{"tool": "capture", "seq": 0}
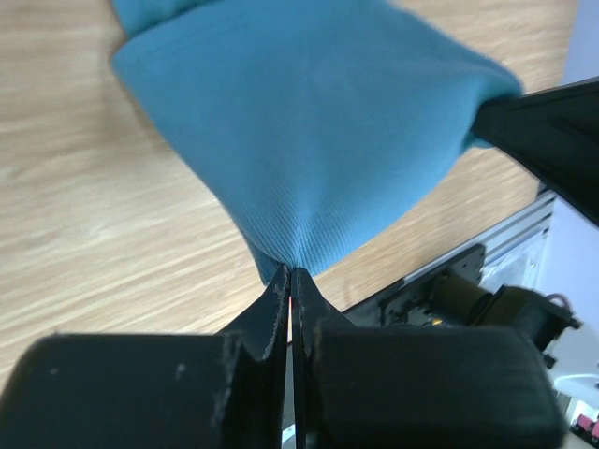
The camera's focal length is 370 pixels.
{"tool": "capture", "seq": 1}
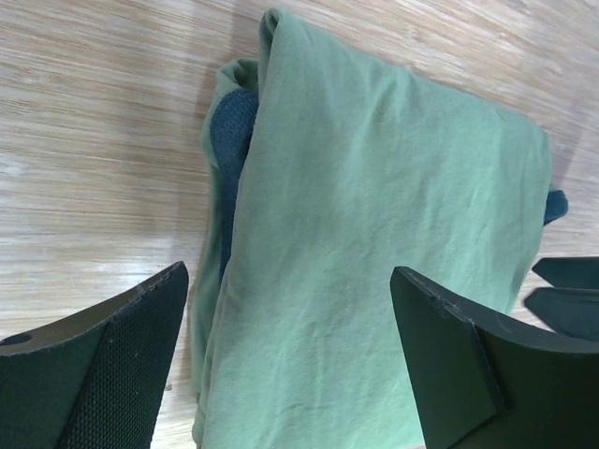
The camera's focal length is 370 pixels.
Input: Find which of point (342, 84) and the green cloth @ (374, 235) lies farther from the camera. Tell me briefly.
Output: The green cloth @ (374, 235) sits farther back.
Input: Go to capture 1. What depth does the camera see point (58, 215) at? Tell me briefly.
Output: Roughly 14.7 centimetres.
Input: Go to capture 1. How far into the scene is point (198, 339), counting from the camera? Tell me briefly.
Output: Estimated at 18.8 centimetres.
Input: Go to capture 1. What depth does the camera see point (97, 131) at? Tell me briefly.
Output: Its depth is about 14.3 centimetres.
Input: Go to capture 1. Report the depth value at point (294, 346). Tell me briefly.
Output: The camera is 18.0 centimetres from point (294, 346).
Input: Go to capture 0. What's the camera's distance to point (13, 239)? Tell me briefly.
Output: Around 20.4 centimetres.
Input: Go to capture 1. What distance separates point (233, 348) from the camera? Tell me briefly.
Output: Roughly 16.3 centimetres from the viewpoint.
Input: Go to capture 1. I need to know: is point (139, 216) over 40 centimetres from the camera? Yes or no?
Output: no
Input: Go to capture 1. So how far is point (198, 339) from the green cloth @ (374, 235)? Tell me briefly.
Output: I get 10.5 centimetres.
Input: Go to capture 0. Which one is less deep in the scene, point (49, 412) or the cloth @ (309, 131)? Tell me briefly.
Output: Point (49, 412), I think.
